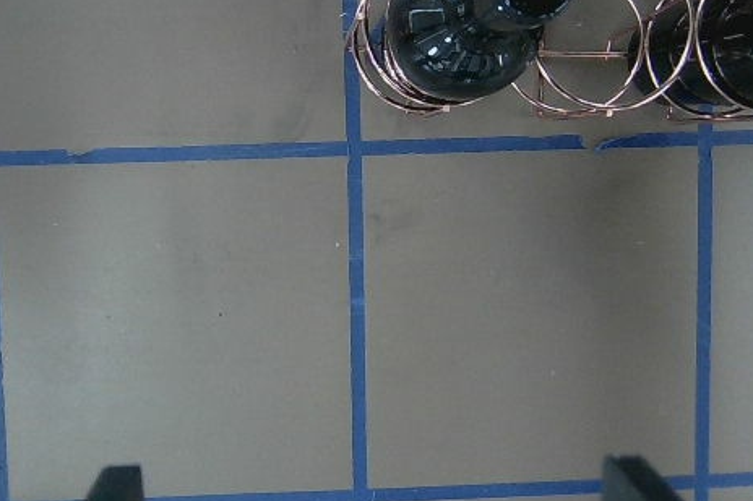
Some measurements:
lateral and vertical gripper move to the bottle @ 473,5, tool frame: Right by 49 mm / up by 121 mm.
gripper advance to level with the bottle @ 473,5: 138 mm.
